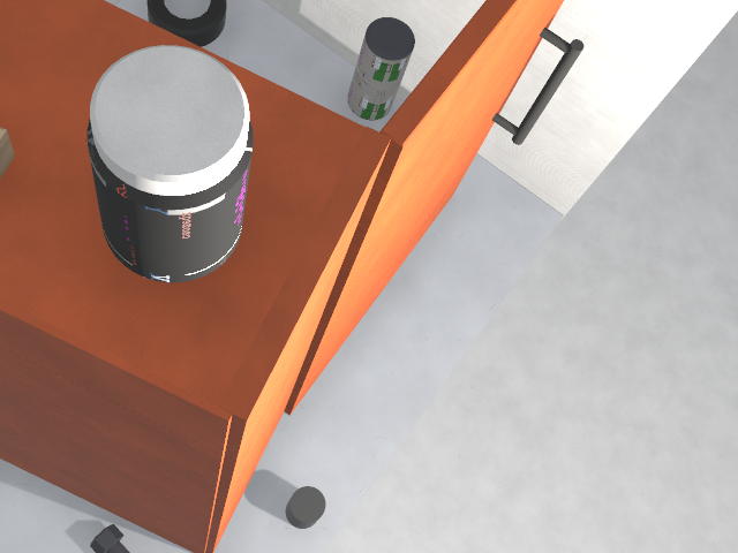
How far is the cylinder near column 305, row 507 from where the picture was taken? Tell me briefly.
Somewhere near 958 mm.

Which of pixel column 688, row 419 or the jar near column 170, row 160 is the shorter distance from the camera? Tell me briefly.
The jar near column 170, row 160 sits closer.

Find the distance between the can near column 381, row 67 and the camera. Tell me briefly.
Looks like 1068 mm.

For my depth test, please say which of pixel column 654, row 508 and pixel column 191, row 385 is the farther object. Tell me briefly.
Pixel column 654, row 508 sits farther back.

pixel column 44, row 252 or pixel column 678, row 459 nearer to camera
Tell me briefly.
Pixel column 44, row 252 is closest.

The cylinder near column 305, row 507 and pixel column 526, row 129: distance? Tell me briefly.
About 408 mm, straight-line.

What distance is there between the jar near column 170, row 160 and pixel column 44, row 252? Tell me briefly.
It comes to 117 mm.

